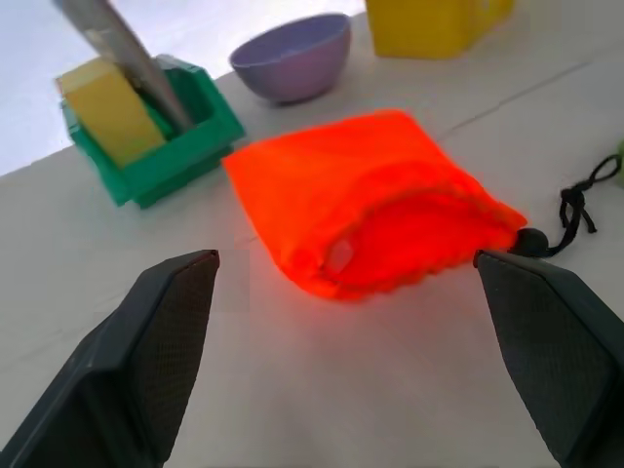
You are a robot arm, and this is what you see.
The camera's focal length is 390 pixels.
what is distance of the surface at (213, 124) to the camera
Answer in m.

About 0.339 m from the camera.

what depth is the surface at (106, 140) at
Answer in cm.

Estimated at 35.7 cm.

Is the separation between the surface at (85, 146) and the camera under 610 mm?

Yep.

